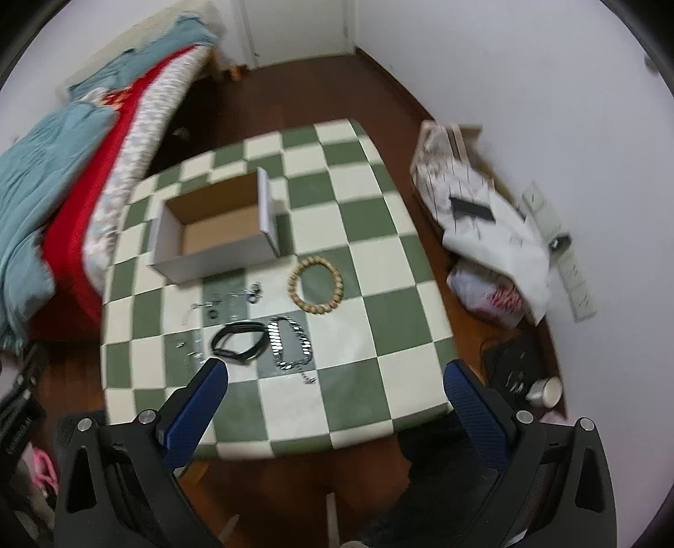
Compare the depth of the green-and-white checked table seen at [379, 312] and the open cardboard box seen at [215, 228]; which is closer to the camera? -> green-and-white checked table
